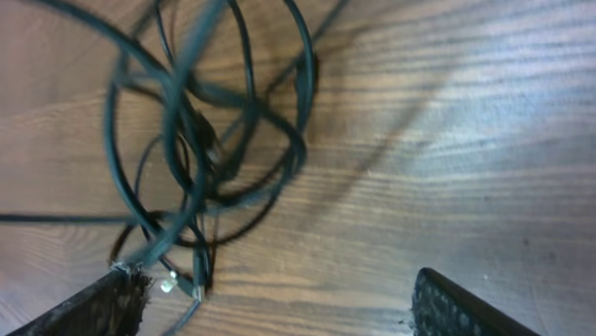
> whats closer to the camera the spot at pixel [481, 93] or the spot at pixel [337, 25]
the spot at pixel [481, 93]
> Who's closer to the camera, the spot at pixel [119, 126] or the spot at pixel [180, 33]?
the spot at pixel [180, 33]
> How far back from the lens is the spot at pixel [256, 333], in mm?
roughly 259 mm
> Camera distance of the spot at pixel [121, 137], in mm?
roughly 346 mm
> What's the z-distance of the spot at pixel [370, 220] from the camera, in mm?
roughly 203 mm
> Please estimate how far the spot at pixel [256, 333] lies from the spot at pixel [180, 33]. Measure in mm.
roughly 256 mm
